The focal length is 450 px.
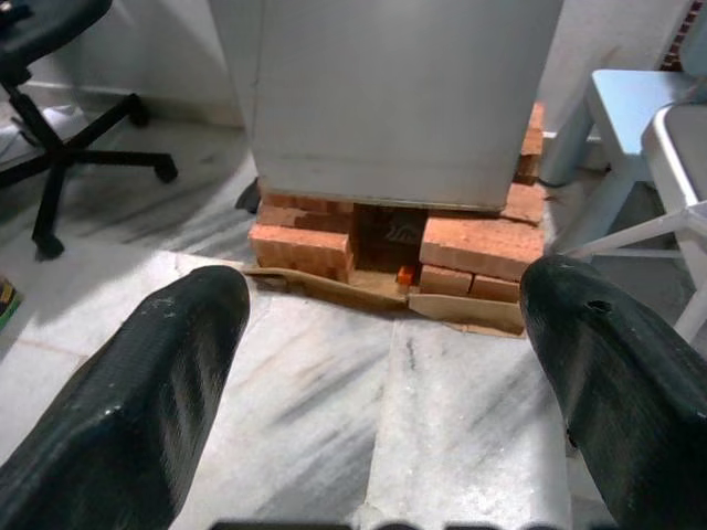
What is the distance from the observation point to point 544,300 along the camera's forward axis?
0.089 metres

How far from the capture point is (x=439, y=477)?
0.733 m

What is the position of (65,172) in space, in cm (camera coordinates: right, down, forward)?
(-75.8, -25.0, 116.6)

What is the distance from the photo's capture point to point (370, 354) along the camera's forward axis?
869 mm

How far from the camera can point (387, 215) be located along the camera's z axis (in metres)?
1.068

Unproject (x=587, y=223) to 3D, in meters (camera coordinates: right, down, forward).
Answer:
(0.436, -0.083, 0.835)

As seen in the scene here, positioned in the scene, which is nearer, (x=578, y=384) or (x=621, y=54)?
(x=578, y=384)

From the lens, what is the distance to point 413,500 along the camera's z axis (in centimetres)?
71.5

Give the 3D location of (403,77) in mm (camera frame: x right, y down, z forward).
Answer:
(70, -271, 636)

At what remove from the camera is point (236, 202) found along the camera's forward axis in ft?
3.747

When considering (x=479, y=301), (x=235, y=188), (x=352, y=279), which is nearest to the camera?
(x=479, y=301)

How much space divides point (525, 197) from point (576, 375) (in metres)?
0.815

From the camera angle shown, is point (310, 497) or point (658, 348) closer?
point (658, 348)

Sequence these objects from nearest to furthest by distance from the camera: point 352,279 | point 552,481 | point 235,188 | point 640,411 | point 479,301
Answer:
point 640,411 < point 552,481 < point 479,301 < point 352,279 < point 235,188

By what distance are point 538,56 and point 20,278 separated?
1161 millimetres

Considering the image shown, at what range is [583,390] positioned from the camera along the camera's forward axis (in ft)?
0.249

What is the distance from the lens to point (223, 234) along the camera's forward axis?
1.080 metres

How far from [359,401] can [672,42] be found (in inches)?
36.91

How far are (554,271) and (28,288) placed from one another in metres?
1.222

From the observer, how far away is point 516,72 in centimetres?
59.5

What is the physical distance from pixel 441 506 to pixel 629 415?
0.741 meters

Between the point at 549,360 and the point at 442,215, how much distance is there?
2.481 feet
